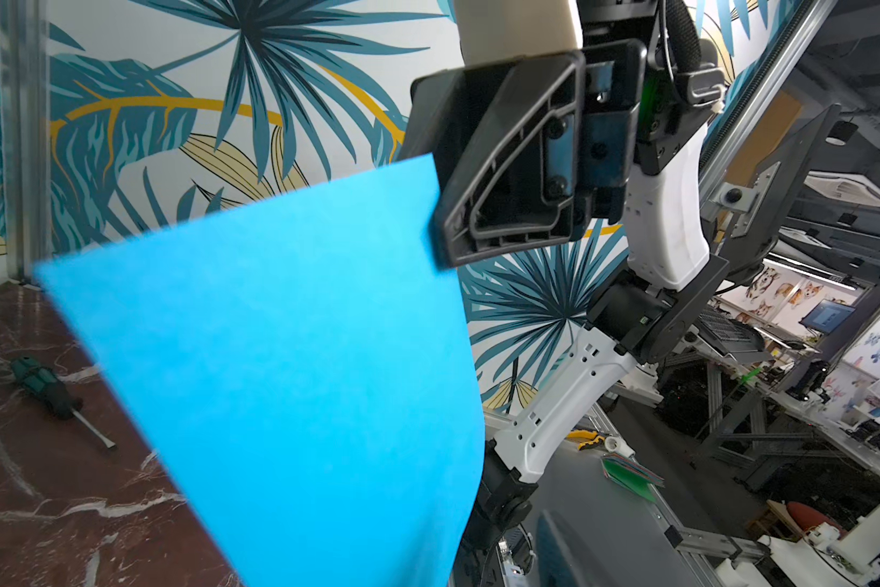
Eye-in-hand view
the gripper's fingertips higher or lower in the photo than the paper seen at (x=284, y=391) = lower
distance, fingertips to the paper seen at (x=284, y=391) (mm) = 62
